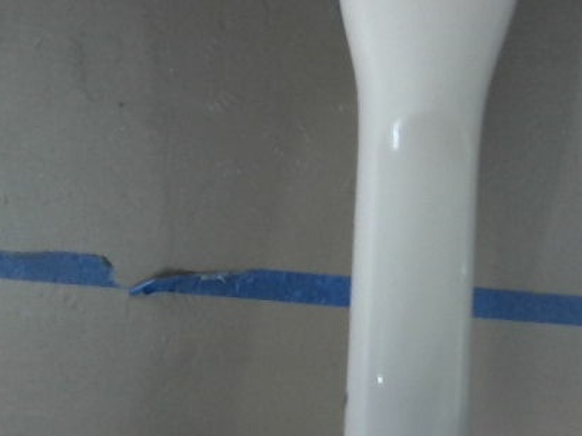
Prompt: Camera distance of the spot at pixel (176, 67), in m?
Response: The spot at pixel (176, 67) sits about 0.177 metres away.

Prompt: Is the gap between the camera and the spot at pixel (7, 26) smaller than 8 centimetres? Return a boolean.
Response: False

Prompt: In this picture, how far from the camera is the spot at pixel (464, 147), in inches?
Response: Roughly 4.9 inches from the viewpoint.

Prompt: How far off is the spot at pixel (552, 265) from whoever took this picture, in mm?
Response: Looks like 192 millimetres.

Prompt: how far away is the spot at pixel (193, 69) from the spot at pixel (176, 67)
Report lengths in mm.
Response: Close to 4 millimetres.

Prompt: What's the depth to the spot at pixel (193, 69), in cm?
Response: Close to 17.7 centimetres.

